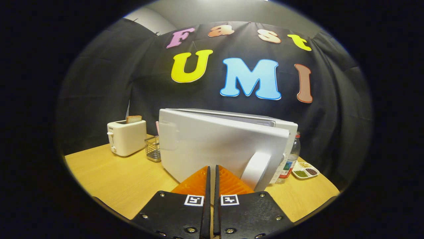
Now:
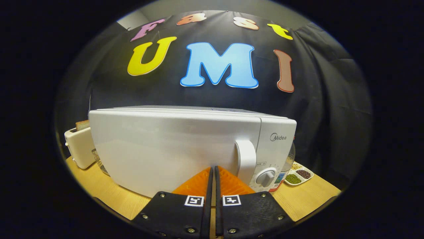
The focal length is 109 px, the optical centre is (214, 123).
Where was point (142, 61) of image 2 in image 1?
[185, 70]
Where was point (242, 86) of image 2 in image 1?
[268, 98]
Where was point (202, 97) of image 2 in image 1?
[238, 105]
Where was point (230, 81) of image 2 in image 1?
[259, 93]
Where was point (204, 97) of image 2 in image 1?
[239, 105]
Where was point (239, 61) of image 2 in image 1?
[266, 77]
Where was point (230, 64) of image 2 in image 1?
[259, 79]
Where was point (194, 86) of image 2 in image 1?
[231, 96]
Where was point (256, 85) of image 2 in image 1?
[279, 97]
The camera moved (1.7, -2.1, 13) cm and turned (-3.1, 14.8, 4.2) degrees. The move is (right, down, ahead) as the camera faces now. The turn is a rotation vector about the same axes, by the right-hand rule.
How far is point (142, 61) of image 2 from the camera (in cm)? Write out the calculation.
Match in image 1: (185, 70)
Lens distortion: too large to triangulate
Estimated depth ≈ 39.7 cm
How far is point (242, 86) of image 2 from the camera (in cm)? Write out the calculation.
Match in image 1: (268, 98)
Lens distortion: too large to triangulate
Estimated depth ≈ 43.1 cm
